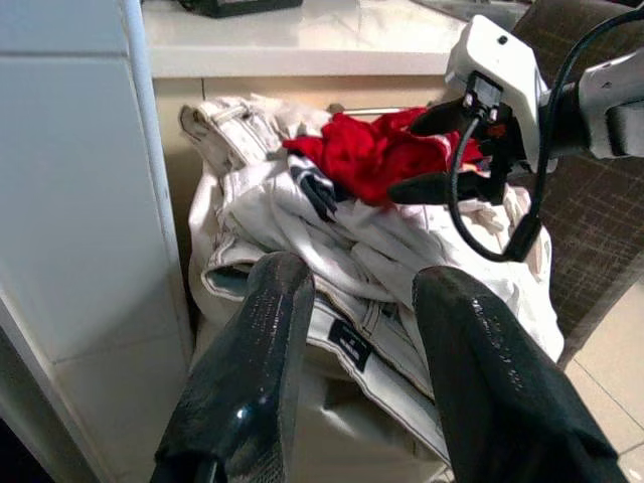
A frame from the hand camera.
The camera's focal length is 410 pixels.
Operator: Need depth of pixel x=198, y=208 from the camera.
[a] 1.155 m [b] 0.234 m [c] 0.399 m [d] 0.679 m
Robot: [c] 0.399 m
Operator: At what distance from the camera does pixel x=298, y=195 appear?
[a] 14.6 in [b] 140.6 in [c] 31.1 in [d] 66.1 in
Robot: [a] 14.6 in
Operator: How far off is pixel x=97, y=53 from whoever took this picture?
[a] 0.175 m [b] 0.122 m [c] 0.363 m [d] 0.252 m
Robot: [d] 0.252 m
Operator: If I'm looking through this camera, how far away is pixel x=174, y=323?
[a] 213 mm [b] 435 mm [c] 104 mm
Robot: [b] 435 mm
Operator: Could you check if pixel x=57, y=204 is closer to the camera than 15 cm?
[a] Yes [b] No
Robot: [b] No
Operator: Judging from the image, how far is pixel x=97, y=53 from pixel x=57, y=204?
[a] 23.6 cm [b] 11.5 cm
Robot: [b] 11.5 cm
